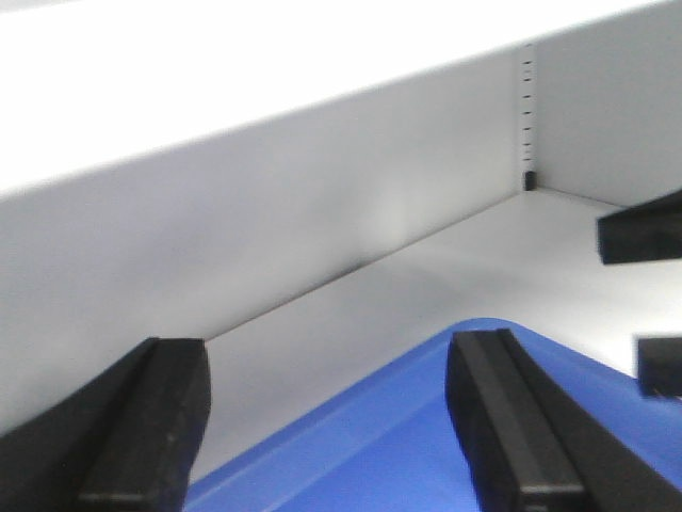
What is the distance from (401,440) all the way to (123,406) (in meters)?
0.298

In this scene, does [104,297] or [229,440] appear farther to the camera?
[104,297]

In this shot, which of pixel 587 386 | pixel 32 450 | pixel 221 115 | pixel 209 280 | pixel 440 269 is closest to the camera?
pixel 32 450

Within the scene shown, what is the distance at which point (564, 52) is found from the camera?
0.611 m

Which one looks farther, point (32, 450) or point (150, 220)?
point (150, 220)

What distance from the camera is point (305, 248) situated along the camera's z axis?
1.798ft

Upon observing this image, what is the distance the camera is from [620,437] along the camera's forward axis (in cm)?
32.2

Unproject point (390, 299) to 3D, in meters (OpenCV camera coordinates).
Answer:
(0.061, 0.067, 0.517)

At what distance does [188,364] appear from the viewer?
0.326 ft

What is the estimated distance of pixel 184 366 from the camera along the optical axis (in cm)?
9.8

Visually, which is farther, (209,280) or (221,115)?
(209,280)

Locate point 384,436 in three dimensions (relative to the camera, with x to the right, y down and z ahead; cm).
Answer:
(3.8, 13.8, 35.6)

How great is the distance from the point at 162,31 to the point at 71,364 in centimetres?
42.3

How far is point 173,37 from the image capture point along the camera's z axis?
10.0 centimetres

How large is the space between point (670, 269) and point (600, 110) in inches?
8.03

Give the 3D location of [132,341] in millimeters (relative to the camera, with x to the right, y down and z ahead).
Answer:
(-174, 99, 472)

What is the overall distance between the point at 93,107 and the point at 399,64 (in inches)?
2.78

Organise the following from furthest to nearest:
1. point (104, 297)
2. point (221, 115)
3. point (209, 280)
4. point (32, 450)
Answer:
1. point (209, 280)
2. point (104, 297)
3. point (221, 115)
4. point (32, 450)

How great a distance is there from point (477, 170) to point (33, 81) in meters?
0.619

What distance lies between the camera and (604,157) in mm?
609

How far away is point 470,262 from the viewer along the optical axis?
55.5cm

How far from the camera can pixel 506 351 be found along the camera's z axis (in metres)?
0.101

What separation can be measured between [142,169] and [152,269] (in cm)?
8.9
